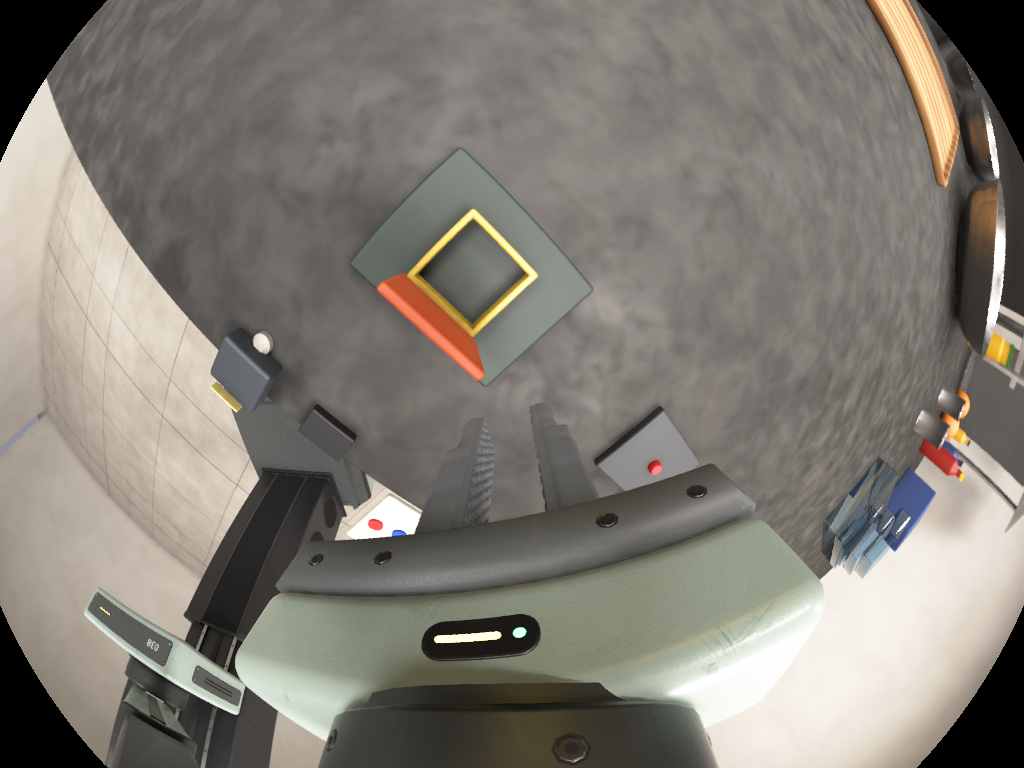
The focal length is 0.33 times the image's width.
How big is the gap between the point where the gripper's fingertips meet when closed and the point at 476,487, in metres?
0.066

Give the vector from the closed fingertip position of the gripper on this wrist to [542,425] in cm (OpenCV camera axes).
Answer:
(1.4, -0.7, -3.6)

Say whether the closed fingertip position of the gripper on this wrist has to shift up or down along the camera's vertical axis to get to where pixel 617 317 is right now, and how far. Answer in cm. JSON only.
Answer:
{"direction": "up", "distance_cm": 8.2}

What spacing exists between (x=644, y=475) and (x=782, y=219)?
32.0 centimetres

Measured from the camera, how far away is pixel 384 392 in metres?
0.279

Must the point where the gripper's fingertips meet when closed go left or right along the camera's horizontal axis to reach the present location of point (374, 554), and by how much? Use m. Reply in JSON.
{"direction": "left", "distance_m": 0.032}

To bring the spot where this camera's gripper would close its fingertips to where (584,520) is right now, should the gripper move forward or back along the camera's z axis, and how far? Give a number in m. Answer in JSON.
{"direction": "back", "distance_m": 0.119}

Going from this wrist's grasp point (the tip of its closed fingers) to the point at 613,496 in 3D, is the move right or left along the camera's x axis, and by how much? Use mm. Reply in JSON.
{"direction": "right", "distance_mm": 23}

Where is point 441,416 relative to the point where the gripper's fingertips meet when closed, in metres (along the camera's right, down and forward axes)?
(-0.063, 0.003, 0.111)

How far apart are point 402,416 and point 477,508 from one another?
19.8 cm

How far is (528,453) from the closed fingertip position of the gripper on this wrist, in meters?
0.146

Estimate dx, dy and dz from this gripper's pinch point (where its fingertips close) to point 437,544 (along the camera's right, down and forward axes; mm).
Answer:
(-16, 10, -116)

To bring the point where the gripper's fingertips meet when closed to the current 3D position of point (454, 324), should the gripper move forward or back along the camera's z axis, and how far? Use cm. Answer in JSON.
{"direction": "forward", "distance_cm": 3.2}

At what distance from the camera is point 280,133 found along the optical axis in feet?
0.556

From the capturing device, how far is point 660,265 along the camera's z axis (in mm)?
255

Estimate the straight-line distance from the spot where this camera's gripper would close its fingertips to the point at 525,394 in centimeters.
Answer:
11.2

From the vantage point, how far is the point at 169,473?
1.264 meters

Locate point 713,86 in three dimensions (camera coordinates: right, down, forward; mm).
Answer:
(183, -270, 179)

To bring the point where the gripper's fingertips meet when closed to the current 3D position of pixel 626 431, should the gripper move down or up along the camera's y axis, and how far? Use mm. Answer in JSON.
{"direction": "down", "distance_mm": 22}

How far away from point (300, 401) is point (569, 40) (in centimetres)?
39.2
